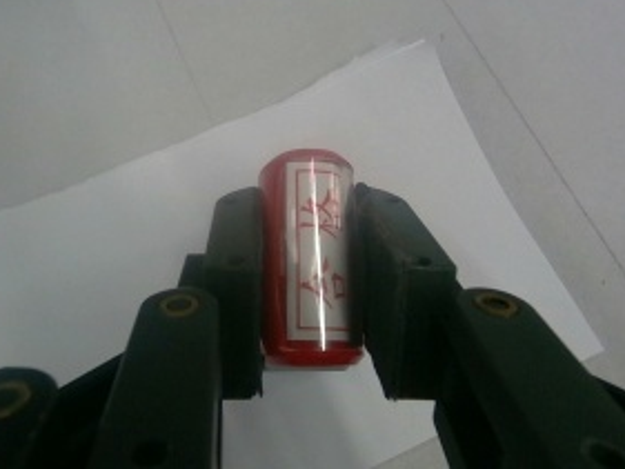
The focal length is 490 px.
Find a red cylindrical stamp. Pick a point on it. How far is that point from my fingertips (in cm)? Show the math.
Where the fingertips would meet: pixel (302, 229), depth ≈ 11.2 cm
Red cylindrical stamp: pixel (305, 181), depth ≈ 9.5 cm
Ahead = object depth - fingertip depth = 9.5 - 11.2 = -1.7 cm
Right of the fingertips ≈ -0.1 cm
Down from the fingertips ≈ -1.1 cm
Straight-line distance = √(ahead² + right² + down²) = √((-1.7)² + (-0.1)² + (-1.1)²) = 2.0 cm
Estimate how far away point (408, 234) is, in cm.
8.2
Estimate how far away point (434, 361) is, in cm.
7.5
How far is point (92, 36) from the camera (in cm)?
16.1
